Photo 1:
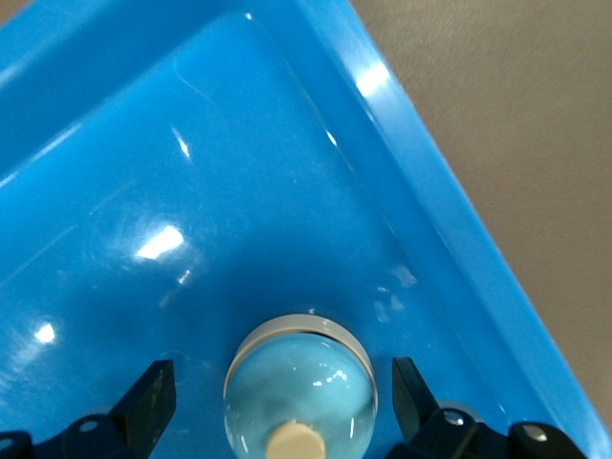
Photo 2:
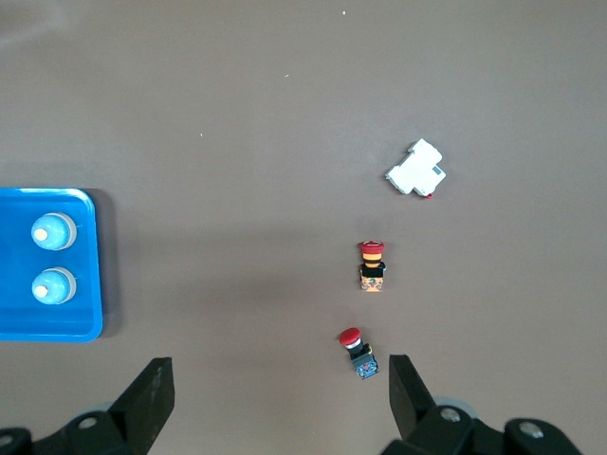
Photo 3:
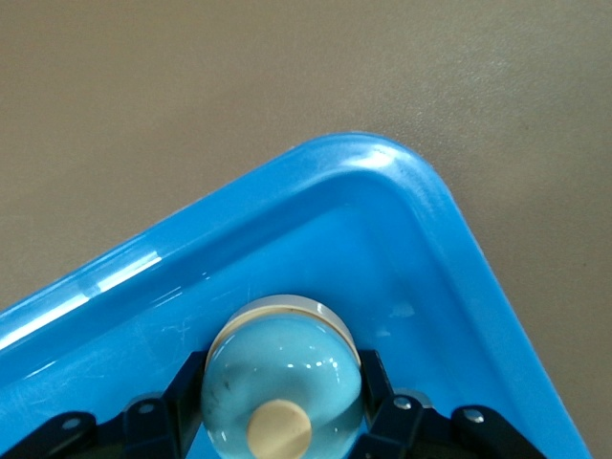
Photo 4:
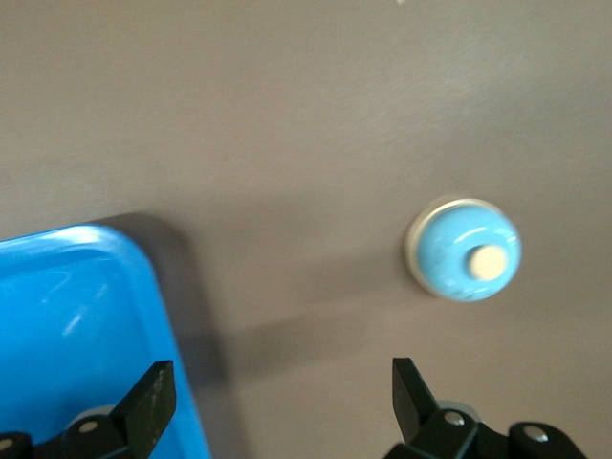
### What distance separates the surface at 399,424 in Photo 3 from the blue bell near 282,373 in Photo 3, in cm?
3.8cm

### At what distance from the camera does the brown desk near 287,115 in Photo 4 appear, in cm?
22.6cm

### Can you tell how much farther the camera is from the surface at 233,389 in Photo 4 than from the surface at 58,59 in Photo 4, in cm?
4.1cm

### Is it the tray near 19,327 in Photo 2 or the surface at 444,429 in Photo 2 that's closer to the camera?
the surface at 444,429 in Photo 2

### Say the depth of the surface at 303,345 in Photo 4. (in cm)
25.3cm

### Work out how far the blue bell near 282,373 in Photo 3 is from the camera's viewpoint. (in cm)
11.8cm

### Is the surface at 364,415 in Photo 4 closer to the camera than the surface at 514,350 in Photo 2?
yes

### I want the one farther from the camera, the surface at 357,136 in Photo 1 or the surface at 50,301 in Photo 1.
the surface at 50,301 in Photo 1

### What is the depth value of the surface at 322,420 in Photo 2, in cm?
65.2cm

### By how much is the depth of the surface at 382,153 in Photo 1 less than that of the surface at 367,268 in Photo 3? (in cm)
2.6cm

